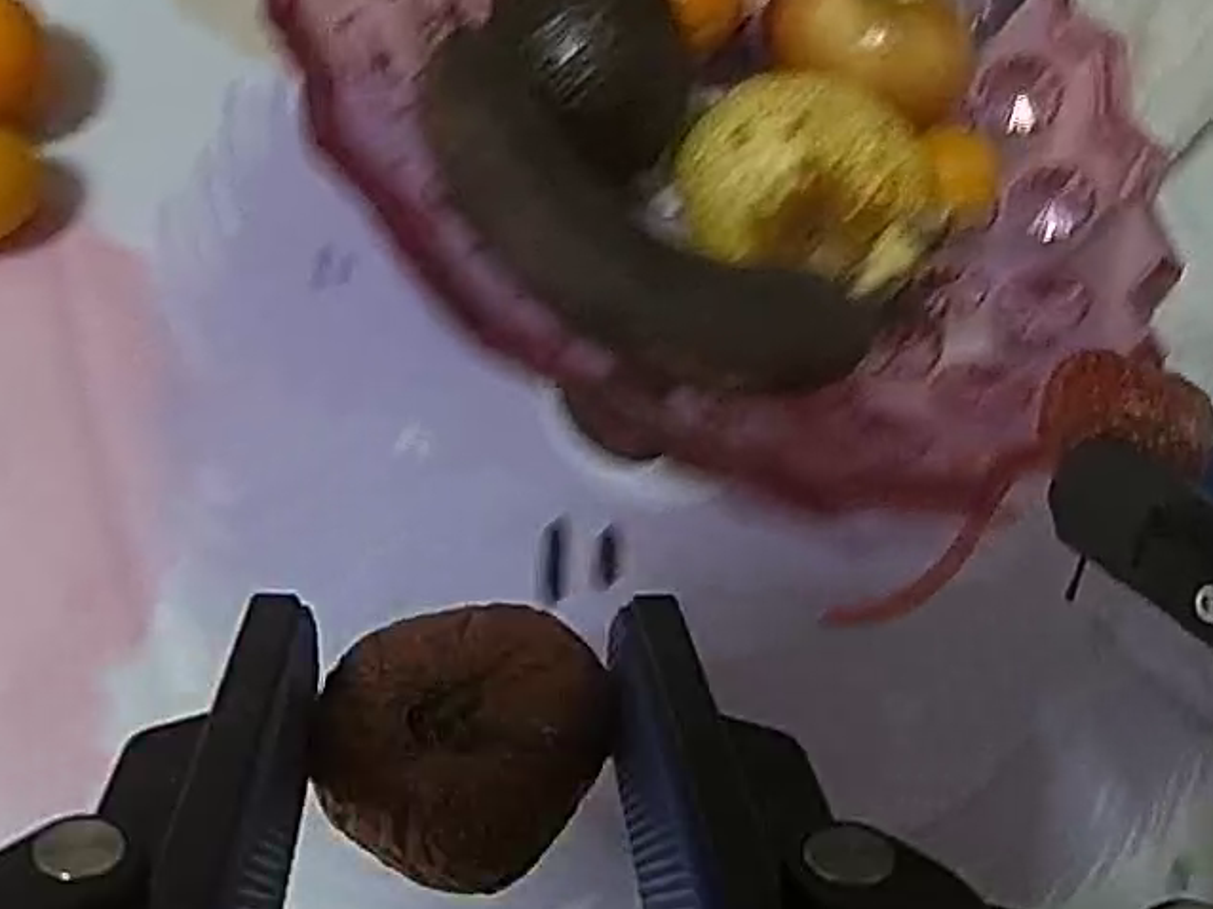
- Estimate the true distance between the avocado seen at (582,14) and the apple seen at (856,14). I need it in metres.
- 0.087 metres
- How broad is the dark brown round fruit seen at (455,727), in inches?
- 1.1 inches
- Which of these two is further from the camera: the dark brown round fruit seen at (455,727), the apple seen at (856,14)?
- the apple
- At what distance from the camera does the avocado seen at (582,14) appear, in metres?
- 0.298 metres
